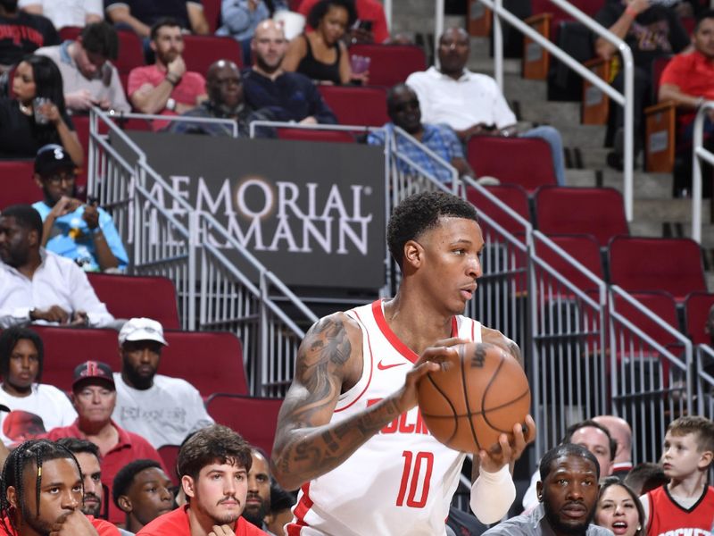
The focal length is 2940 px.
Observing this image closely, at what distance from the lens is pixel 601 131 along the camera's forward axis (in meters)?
26.7

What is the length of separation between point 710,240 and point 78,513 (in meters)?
15.1

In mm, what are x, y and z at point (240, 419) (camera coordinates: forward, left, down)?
(16406, 649, 843)

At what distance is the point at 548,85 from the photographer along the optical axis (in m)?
27.6

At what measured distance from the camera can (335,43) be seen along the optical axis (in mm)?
25328

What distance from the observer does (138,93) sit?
2256cm

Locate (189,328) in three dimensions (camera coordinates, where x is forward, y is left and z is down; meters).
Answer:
(19.19, 1.09, 0.39)

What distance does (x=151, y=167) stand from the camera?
66.7 ft

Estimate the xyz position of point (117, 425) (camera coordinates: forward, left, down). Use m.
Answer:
(15.27, 1.24, 0.82)

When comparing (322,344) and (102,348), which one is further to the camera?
(102,348)

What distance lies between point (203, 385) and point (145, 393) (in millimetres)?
1489

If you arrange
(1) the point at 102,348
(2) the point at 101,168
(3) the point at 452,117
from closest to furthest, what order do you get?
(1) the point at 102,348, (2) the point at 101,168, (3) the point at 452,117

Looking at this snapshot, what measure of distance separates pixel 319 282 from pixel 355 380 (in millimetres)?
12169

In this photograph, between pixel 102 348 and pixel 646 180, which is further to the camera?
pixel 646 180

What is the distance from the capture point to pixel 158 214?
19.7m

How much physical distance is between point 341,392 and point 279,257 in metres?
12.1

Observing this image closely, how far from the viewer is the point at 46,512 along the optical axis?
32.6ft

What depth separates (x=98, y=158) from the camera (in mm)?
20609

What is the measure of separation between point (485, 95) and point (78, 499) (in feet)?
49.6

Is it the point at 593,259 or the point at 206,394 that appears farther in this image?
the point at 593,259

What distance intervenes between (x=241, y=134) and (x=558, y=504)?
9532 millimetres

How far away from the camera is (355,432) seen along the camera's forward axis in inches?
301

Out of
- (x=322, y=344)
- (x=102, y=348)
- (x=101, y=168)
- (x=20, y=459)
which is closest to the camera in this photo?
(x=322, y=344)
